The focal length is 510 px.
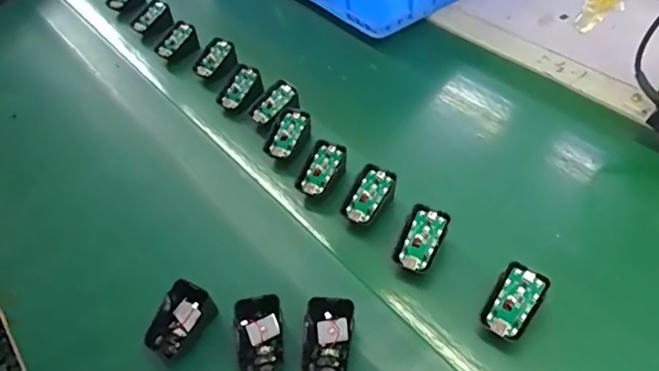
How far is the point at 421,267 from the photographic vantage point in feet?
1.64

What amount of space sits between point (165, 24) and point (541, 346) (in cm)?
75.4

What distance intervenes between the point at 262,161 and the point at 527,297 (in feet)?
1.21

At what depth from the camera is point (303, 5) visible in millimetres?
1087

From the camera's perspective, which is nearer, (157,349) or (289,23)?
(157,349)

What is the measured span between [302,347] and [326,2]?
2.013 ft

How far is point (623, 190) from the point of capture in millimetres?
599

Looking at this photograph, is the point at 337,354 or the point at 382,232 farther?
the point at 382,232

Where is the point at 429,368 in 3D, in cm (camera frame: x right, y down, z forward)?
(9.0, 16.3, 44.4)

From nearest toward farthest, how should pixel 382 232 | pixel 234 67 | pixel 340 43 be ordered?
pixel 382 232
pixel 234 67
pixel 340 43

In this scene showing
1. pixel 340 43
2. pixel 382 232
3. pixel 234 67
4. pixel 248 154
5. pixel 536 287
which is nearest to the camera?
pixel 536 287

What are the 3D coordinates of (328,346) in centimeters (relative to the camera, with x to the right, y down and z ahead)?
(0.0, 14.5, 45.5)

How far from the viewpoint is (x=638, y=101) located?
0.63 metres

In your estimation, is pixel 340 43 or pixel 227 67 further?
pixel 340 43

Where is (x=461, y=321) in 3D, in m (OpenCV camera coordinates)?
(0.131, 0.134, 0.487)

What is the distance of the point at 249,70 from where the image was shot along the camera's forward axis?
0.73m

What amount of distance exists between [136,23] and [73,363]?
1.936 ft

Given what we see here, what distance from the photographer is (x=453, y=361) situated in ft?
1.48

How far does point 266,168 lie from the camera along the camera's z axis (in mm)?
655

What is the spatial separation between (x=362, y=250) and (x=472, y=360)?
0.536 ft

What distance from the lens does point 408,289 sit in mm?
512

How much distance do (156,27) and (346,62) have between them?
325mm

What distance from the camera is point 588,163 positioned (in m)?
0.62
